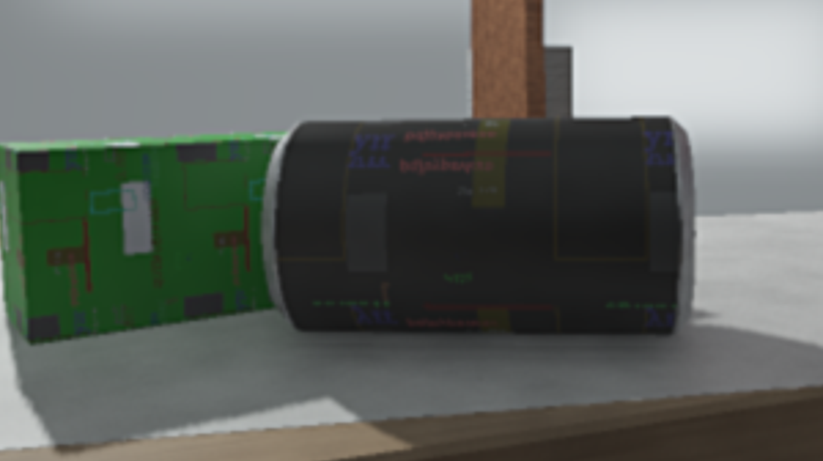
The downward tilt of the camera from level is 8 deg.
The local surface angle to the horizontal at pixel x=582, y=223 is 81 deg.
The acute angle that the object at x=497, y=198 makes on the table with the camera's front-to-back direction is 79 deg.
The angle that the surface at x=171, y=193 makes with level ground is 90 deg.
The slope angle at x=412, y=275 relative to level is 73 deg.
